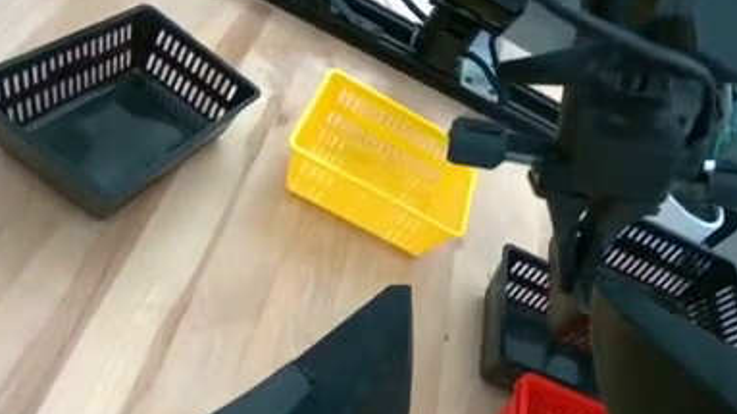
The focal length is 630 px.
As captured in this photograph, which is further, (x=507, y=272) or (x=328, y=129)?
(x=328, y=129)

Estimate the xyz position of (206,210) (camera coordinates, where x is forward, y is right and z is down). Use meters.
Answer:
(0.465, -0.115, 0.003)

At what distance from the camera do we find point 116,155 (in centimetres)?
46.0

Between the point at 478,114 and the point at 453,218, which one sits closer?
the point at 453,218

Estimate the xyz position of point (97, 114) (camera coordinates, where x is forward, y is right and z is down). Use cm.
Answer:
(47.5, -19.5, -6.7)

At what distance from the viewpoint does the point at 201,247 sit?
44.6 cm

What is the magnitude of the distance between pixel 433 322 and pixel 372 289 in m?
0.06

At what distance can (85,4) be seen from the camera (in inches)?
21.27

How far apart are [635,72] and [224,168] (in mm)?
314

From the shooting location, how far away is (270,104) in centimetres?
55.9

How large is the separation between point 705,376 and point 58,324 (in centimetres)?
38.0

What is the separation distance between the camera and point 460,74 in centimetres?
67.6

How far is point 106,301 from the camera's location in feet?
1.30

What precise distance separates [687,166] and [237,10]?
0.46 meters

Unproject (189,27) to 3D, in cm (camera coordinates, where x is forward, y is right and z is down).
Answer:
(57.5, -15.7, -15.9)

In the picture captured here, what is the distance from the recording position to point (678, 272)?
0.57 m

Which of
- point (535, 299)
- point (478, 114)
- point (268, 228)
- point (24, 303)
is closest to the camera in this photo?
point (24, 303)

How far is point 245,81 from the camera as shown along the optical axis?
478 mm

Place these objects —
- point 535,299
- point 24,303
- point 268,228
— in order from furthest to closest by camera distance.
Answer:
1. point 535,299
2. point 268,228
3. point 24,303

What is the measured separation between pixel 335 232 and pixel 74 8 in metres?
0.28

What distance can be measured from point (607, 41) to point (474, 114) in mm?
395

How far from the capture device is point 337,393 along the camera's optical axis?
67mm

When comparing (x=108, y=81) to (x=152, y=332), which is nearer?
(x=152, y=332)
